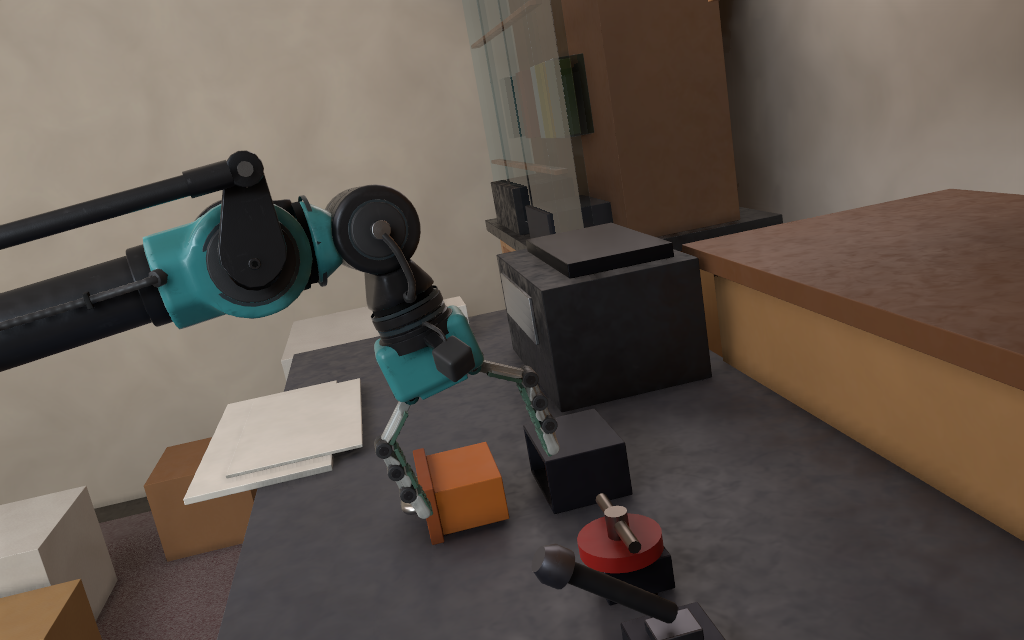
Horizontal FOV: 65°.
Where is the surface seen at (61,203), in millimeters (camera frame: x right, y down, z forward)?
(-1957, -506, 3522)

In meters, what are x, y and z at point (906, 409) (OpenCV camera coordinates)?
(0.548, 0.124, 1.125)

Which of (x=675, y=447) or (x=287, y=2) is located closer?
(x=675, y=447)

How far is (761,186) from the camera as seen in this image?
329.0 centimetres

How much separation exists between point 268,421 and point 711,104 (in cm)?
164.4

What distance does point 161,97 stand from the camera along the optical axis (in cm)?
350.7

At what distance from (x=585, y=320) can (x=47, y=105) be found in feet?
9.701

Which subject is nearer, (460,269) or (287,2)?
(287,2)

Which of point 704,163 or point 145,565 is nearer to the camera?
point 704,163

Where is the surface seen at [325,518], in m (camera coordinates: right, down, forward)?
(-0.305, 0.325, 1.327)

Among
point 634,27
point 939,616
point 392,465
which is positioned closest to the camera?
point 392,465

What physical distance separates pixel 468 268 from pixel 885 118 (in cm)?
202.7

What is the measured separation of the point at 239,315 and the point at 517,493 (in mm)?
766

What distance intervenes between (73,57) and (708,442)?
3264mm

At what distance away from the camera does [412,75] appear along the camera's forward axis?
3683 millimetres

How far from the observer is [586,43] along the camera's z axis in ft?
8.482

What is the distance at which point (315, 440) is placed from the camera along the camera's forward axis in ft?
5.340

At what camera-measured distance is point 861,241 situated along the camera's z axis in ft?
4.705

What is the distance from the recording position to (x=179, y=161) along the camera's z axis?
3576 millimetres

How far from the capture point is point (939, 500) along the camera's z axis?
106.9cm

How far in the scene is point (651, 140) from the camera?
8.270 ft

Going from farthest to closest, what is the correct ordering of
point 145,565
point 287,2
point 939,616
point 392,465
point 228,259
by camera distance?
point 287,2 > point 145,565 > point 939,616 > point 392,465 > point 228,259

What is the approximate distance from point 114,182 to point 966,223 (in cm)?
333.2
